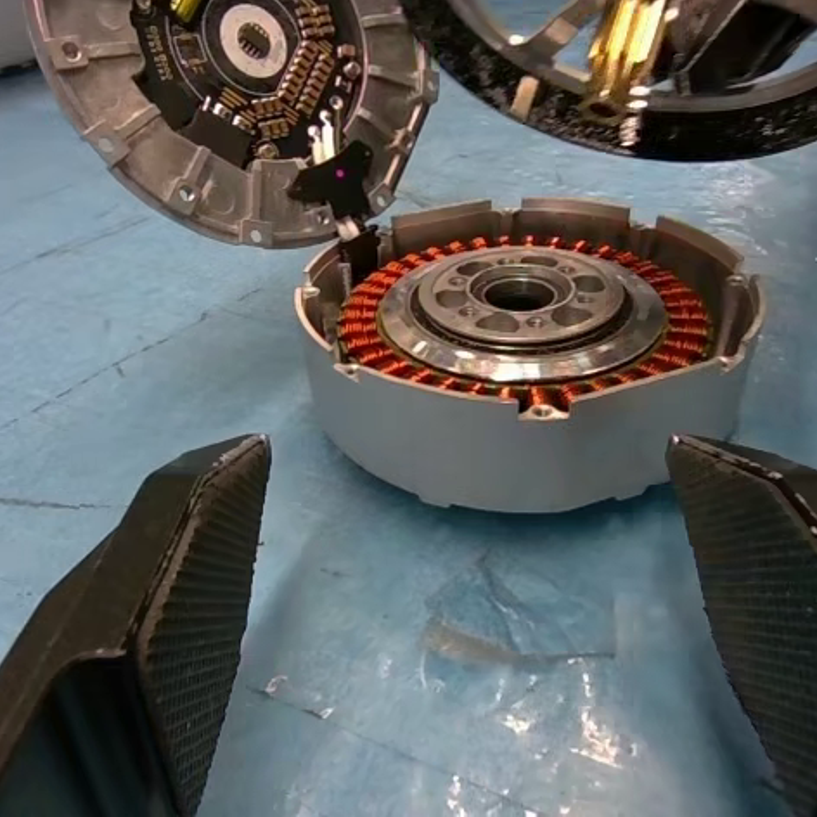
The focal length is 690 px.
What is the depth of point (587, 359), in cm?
12.6
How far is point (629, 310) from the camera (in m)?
0.140
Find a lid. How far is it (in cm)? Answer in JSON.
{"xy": [201, 89], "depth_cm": 14.6}
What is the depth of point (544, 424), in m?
0.108
